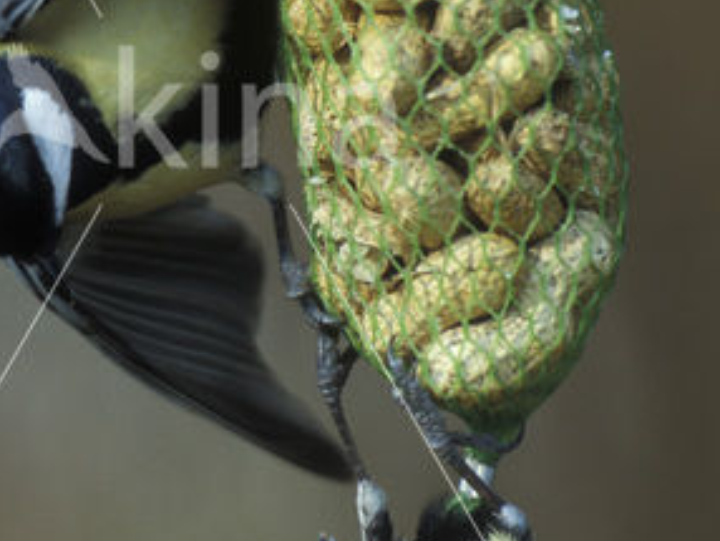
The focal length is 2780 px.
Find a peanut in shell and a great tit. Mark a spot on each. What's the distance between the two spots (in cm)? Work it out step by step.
Peanut in shell: at (524, 333), depth ≈ 42.0 cm
Great tit: at (137, 96), depth ≈ 44.2 cm
Difference across the image ≈ 6.9 cm
Depth difference = 44.2 - 42.0 = 2.2 cm
Straight-line distance = √(difference across the image² + depth difference²) = √(6.9² + 2.2²) = 7.2 cm
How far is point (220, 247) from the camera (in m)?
0.502
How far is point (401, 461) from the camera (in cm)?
64.0
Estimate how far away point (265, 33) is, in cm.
45.6
